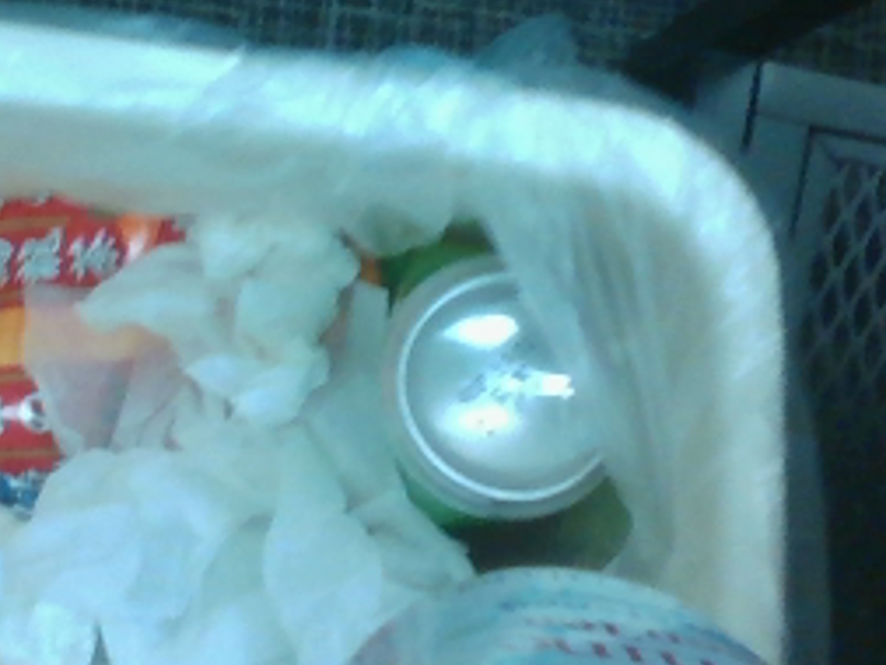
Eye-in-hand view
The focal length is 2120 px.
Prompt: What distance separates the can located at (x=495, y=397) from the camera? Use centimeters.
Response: 43.3

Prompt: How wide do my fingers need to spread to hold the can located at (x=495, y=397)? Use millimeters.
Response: 43

